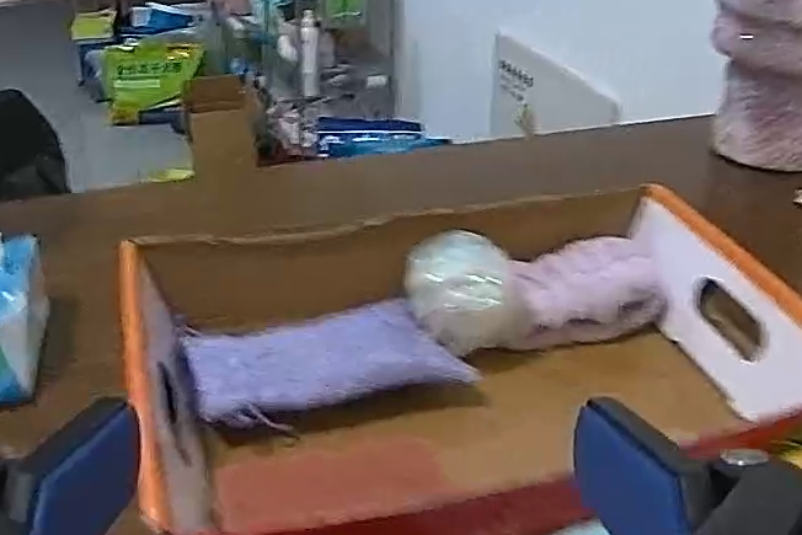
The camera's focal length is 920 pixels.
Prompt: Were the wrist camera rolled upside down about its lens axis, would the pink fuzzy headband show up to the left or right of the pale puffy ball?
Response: left

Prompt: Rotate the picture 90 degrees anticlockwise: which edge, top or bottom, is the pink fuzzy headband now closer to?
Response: top

